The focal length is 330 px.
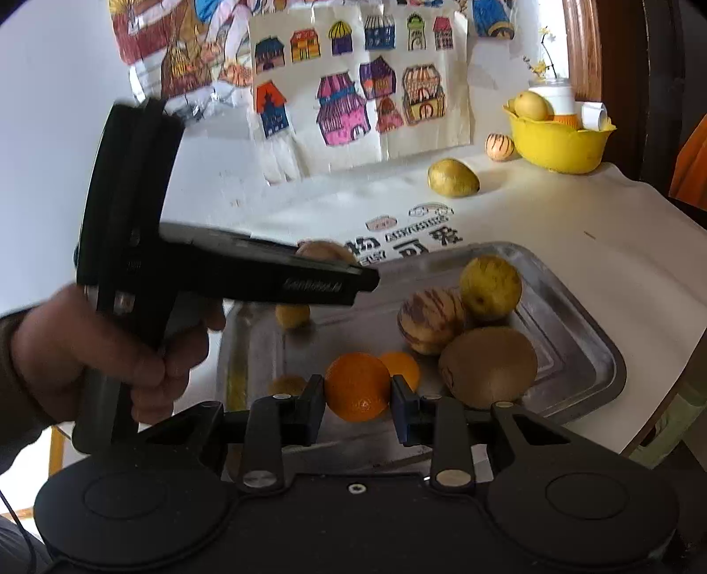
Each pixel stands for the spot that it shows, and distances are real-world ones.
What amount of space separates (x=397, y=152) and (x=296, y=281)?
431mm

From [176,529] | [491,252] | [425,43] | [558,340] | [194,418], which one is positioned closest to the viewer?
[176,529]

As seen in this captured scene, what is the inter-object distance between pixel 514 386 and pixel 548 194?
0.362 m

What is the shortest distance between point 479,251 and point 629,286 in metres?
0.174

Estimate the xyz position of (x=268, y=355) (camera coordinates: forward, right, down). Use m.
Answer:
(0.270, -0.074, 0.043)

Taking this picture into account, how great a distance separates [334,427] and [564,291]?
0.226m

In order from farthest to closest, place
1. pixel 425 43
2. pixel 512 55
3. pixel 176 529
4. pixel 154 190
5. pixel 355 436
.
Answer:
pixel 512 55
pixel 425 43
pixel 355 436
pixel 154 190
pixel 176 529

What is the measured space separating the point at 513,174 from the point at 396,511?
1.800 feet

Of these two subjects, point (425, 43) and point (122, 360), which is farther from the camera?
point (425, 43)

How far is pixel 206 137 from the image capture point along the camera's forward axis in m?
0.383

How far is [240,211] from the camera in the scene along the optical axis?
468mm

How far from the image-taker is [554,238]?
1.094ft

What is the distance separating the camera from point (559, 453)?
0.059m

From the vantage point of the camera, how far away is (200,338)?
16.2 centimetres

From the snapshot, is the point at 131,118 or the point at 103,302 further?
the point at 103,302

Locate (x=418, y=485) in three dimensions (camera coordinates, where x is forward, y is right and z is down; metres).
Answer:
(0.056, 0.012, 0.035)

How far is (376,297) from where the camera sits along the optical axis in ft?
1.004

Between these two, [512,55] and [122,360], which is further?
[512,55]

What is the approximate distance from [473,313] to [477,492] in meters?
0.204

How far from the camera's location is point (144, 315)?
0.432 feet

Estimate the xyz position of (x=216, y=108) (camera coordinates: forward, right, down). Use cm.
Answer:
(36.3, -19.1, -26.7)

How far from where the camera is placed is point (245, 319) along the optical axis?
29.6 cm

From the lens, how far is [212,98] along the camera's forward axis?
35.2 cm
